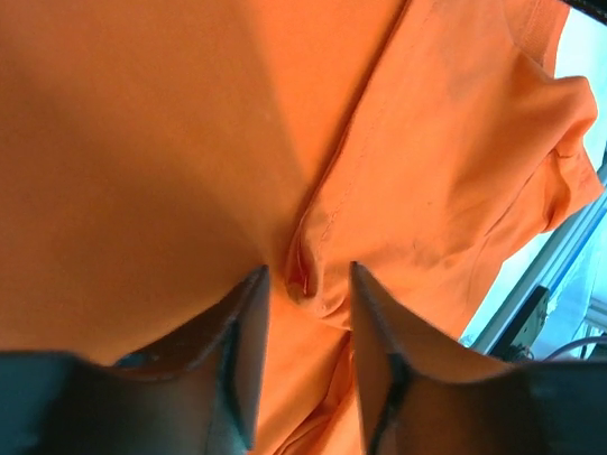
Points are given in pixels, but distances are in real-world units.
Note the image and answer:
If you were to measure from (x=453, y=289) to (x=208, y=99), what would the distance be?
0.198 metres

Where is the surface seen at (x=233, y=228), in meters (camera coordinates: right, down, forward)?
(-0.022, 0.000, 0.138)

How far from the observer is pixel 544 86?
8.87 inches

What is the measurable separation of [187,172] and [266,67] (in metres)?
0.038

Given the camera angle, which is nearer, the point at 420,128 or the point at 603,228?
the point at 420,128

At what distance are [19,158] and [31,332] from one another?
0.043 metres

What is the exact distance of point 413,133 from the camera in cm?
18.6

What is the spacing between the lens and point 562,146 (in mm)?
251

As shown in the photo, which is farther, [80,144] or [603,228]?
[603,228]

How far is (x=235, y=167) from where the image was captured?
0.130 m

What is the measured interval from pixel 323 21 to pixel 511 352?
0.377m

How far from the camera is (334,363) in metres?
0.202

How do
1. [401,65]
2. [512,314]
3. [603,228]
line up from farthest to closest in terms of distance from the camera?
[603,228], [512,314], [401,65]

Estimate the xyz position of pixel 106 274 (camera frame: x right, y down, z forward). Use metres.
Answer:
(-0.051, 0.012, 0.114)

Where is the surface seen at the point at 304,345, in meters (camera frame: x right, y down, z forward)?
(0.001, 0.049, 0.183)

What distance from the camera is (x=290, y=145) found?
0.467 feet

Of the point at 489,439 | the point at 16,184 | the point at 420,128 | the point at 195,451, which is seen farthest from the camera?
the point at 420,128

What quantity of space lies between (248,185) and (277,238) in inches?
0.99

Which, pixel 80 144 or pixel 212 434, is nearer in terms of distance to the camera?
pixel 212 434

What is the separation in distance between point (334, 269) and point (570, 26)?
0.763 feet

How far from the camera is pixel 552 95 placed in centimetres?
22.7

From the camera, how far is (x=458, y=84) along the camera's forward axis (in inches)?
7.71

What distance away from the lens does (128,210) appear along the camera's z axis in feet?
0.368
